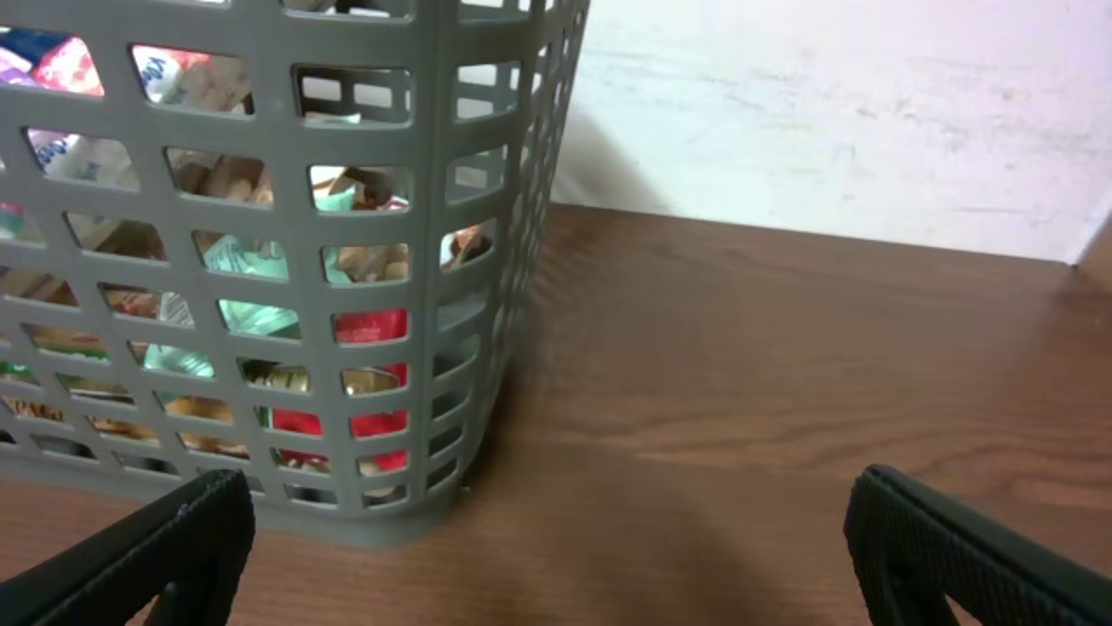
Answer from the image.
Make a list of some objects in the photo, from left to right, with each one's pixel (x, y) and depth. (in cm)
1. snack wrapper: [143, 305], 17.8 cm
2. gray plastic basket: [315, 293], 15.8 cm

